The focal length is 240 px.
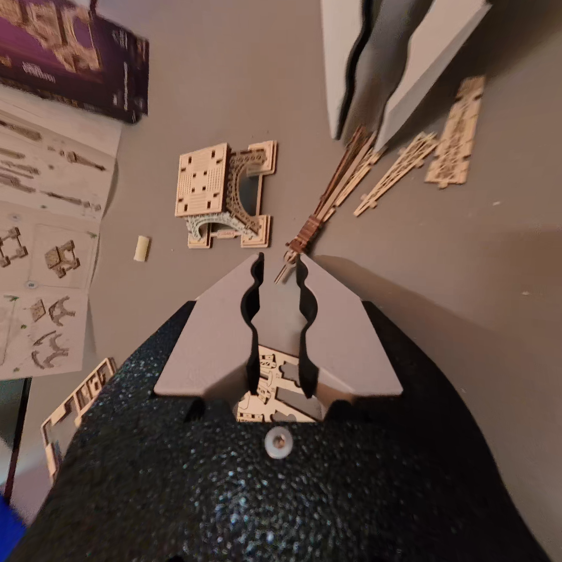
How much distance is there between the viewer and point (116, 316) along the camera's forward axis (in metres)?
0.262

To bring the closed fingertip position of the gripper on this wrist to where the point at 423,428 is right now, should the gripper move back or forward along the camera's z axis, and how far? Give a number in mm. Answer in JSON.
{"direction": "back", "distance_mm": 96}

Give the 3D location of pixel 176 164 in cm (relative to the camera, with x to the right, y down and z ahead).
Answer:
(-10.4, -11.6, 23.5)

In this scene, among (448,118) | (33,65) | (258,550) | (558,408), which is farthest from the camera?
(33,65)

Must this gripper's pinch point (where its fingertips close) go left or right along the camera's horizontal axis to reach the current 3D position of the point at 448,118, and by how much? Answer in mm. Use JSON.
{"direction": "right", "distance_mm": 97}

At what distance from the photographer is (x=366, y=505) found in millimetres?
42

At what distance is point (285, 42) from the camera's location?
0.618 ft

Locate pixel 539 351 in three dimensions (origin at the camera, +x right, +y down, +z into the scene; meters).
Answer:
(0.128, 0.035, 0.117)

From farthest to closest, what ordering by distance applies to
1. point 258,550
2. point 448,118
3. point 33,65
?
point 33,65
point 448,118
point 258,550

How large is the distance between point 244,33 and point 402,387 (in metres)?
0.292

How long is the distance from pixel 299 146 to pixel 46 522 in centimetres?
20.7

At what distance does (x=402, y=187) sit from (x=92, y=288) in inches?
13.37

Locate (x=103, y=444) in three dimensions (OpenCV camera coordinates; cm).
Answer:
(-4.0, 3.7, 5.3)

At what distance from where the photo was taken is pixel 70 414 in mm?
287

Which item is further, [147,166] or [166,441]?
[147,166]

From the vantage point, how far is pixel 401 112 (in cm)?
12.6

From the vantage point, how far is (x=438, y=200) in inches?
5.46

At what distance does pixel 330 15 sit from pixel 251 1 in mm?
155

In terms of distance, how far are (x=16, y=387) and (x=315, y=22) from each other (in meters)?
0.580

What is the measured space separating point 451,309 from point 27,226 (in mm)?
379

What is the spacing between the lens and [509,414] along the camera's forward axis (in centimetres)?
12.0

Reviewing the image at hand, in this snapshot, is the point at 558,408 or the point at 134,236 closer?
the point at 558,408

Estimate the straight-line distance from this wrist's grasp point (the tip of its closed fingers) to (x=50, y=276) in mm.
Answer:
274

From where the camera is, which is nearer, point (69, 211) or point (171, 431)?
point (171, 431)

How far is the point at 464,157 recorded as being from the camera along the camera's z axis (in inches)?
5.26

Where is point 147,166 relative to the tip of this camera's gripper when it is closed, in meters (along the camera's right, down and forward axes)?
(-0.143, -0.109, 0.101)

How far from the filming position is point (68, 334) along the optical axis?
0.856ft
